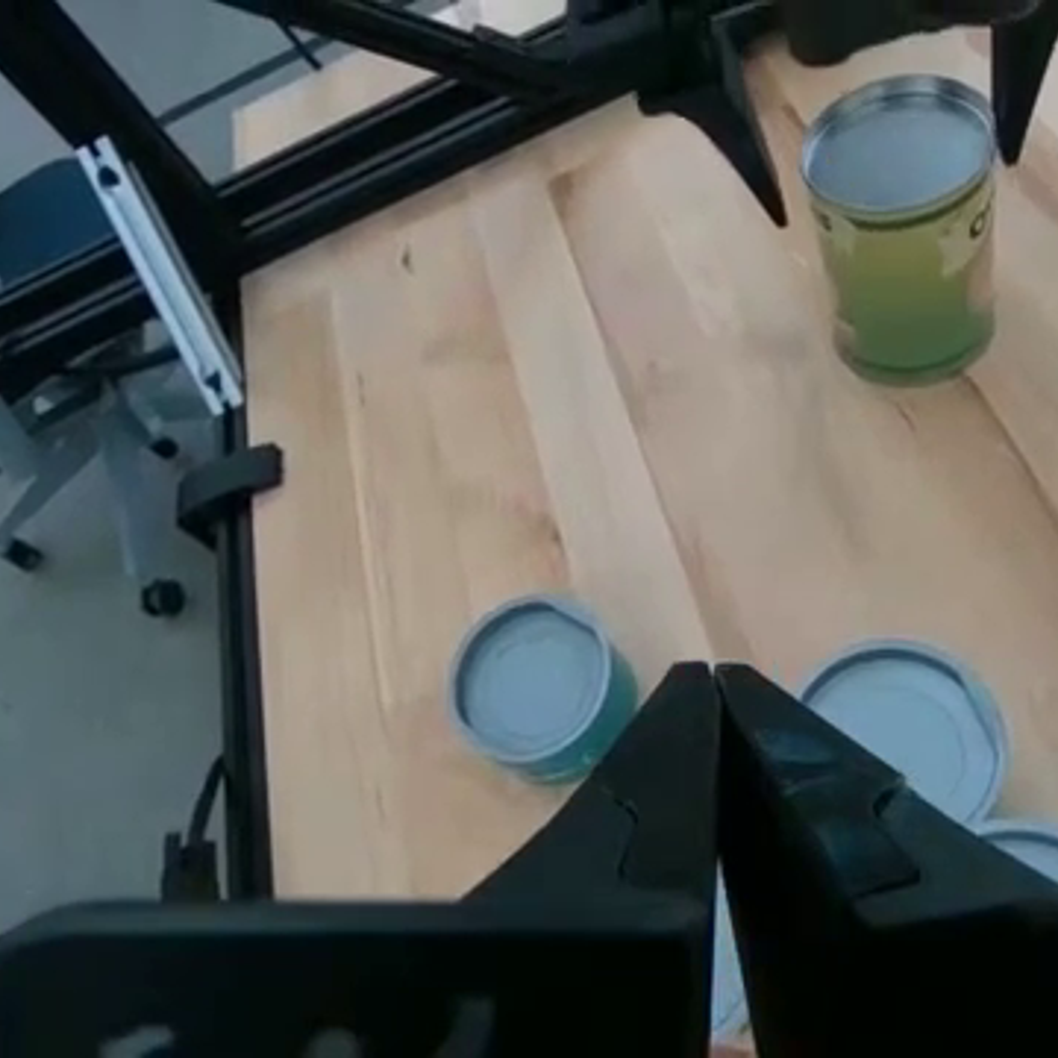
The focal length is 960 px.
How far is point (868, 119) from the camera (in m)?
0.34
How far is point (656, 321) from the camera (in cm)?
46.1
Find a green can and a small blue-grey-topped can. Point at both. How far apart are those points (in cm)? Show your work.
Green can: at (903, 142), depth ≈ 33.0 cm
Small blue-grey-topped can: at (542, 689), depth ≈ 35.0 cm
Offset across the image ≈ 23.1 cm
Depth offset = 35.0 − 33.0 = 2.0 cm
Straight-line distance = √(offset across the image² + depth offset²) = √(23.1² + 2.0²) = 23.2 cm
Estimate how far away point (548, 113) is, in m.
0.56
